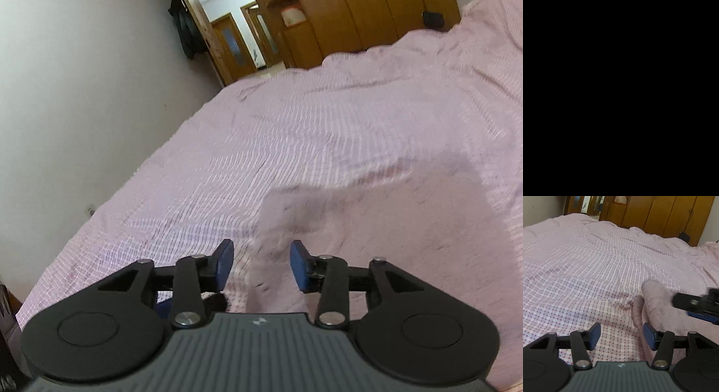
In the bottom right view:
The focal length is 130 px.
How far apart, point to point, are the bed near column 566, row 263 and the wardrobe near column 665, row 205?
The wardrobe near column 665, row 205 lies at a distance from the bed near column 566, row 263 of about 2.527 meters.
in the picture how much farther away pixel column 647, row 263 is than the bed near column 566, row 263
Measured from the camera, pixel column 647, row 263 sits behind the bed near column 566, row 263 by 0.181 meters.
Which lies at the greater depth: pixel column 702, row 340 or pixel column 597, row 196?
Between pixel column 702, row 340 and pixel column 597, row 196, the object deeper in the scene is pixel column 597, row 196.
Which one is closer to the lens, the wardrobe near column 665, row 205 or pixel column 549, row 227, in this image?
In the depth comparison of the wardrobe near column 665, row 205 and pixel column 549, row 227, the closer one is pixel column 549, row 227.
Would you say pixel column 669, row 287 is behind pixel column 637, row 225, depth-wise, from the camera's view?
Nope
